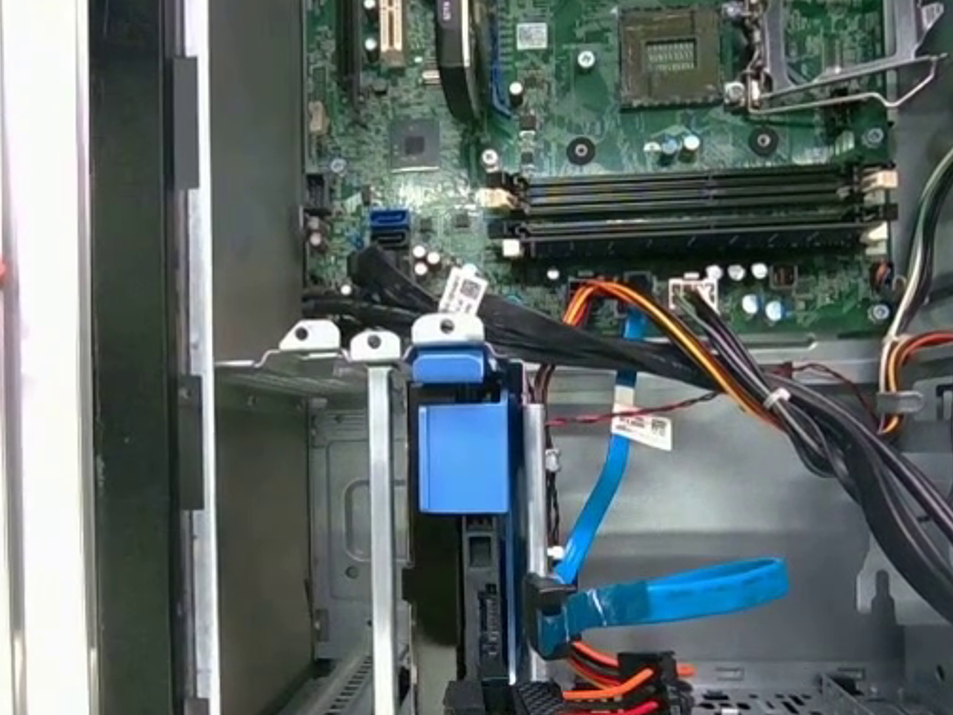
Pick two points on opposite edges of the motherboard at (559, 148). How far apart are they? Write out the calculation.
Actual size ≈ 24.4 cm
Edges: (307, 148), (891, 148)
Apparent size = 891 − 307 = 584 px
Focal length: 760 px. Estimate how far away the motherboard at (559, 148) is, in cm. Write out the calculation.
Distance from the camera = focal length × actual size / apparent size = 760 × 24.4 / 584 = 31.8 cm
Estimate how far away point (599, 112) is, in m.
0.317
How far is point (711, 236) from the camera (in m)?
0.291
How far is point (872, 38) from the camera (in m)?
0.304
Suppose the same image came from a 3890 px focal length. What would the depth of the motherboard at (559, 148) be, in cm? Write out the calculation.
Distance from the camera = focal length × actual size / apparent size = 3890 × 24.4 / 584 = 162.5 cm
